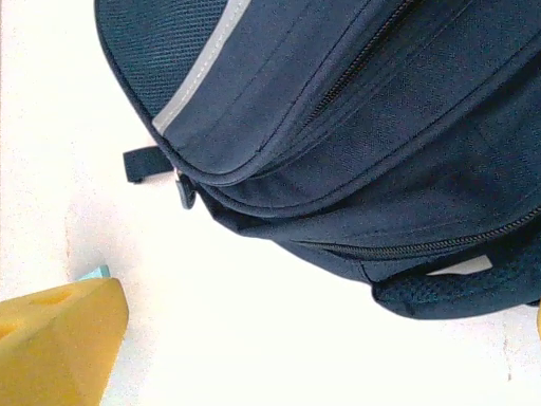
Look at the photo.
Want the bag near (399, 91) farther from the image centre? Push it from which side, right or left?

Left.

Suppose a robot must pull the bag near (399, 91), not push it, so it ends up further off-centre in the image. Which side of the bag near (399, 91) should the gripper hold, right or left?

Right.

